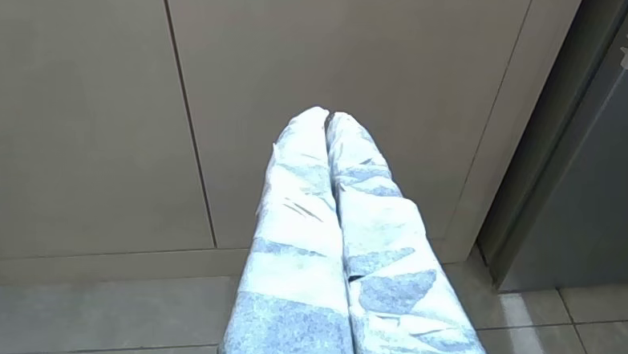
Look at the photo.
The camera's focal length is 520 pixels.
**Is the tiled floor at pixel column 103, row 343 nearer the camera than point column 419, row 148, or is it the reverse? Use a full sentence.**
Of the tiled floor at pixel column 103, row 343 and point column 419, row 148, the camera is closer to point column 419, row 148.

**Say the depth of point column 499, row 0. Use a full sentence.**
The picture puts point column 499, row 0 at a depth of 0.700 m.

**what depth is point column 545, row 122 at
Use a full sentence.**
Seen from the camera, point column 545, row 122 lies at a depth of 0.880 m.

